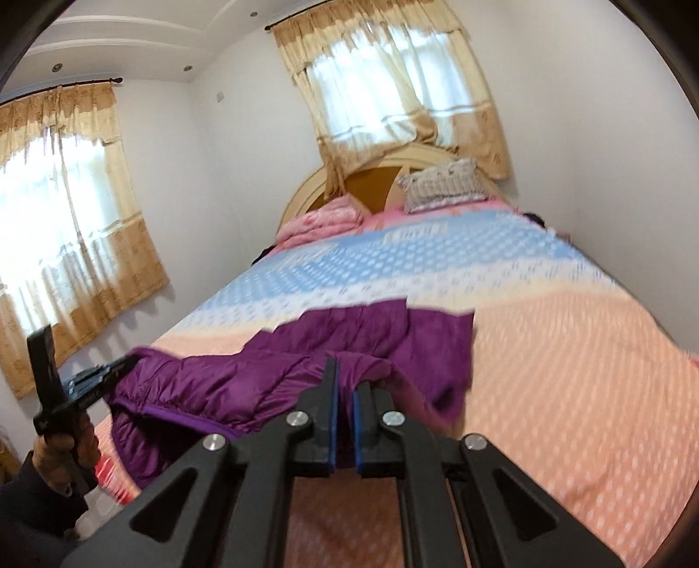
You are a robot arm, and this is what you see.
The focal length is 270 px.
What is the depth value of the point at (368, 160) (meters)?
Looks like 1.807 meters.
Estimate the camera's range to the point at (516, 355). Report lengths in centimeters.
It's about 35.6 centimeters away.
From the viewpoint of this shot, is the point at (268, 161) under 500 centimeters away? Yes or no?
Yes.
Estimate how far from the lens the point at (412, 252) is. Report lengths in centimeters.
Estimated at 96.4 centimeters.
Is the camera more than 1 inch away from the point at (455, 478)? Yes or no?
Yes.
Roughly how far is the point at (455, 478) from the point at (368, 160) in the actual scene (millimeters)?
Roughly 2062 millimeters.
